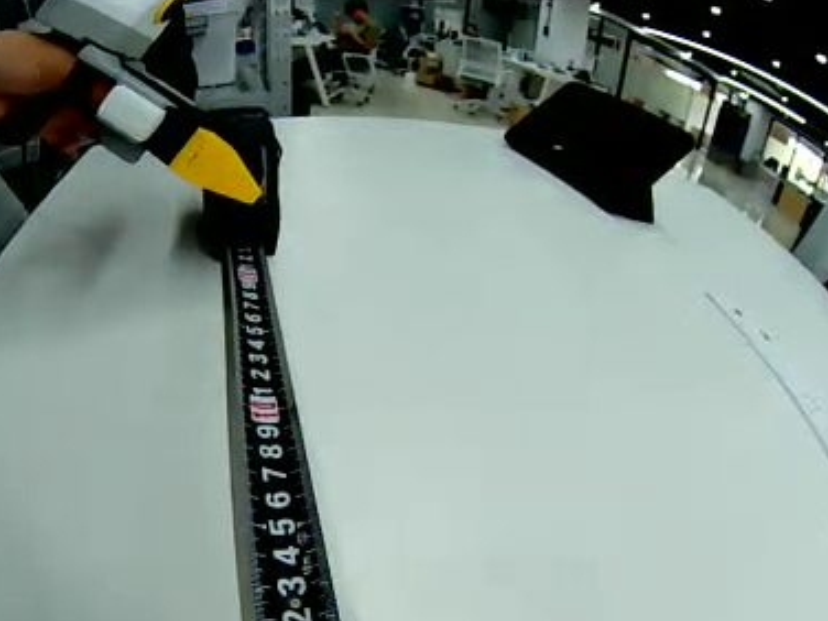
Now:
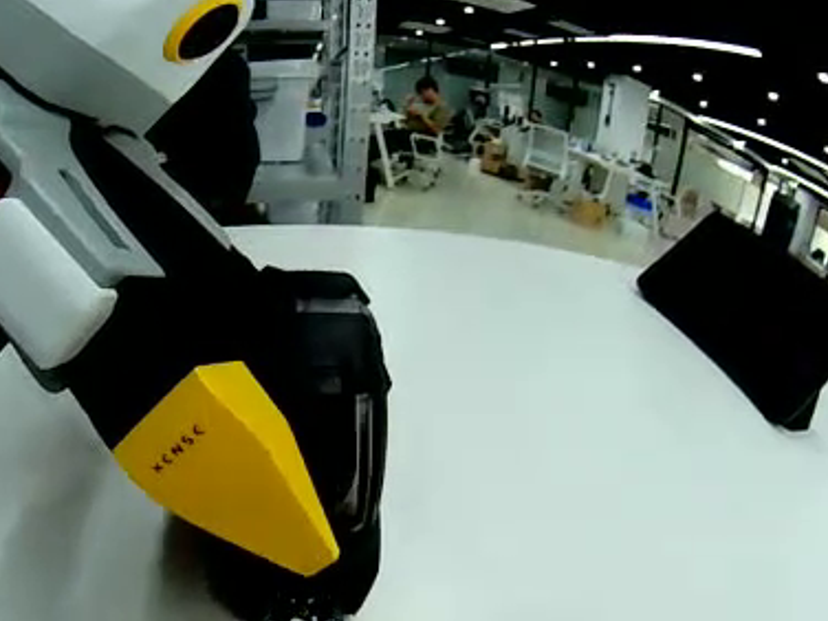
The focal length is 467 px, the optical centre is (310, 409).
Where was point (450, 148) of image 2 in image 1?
[384, 65]
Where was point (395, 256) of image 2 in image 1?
[308, 129]
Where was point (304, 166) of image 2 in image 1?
[237, 86]
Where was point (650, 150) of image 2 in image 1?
[592, 60]
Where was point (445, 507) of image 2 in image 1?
[328, 222]
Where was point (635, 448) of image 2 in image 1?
[468, 206]
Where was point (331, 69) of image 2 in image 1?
[256, 1]
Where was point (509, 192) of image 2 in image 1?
[446, 102]
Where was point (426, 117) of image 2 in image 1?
[356, 36]
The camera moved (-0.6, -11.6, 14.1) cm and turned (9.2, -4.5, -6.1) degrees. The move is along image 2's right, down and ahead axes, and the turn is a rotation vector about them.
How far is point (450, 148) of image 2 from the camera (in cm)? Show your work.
Match in image 1: (384, 65)
Lens distortion: too large to triangulate
Estimated depth ≈ 443.5 cm
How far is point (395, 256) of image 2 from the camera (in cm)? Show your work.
Match in image 1: (308, 129)
Lens distortion: too large to triangulate
Estimated depth ≈ 39.4 cm
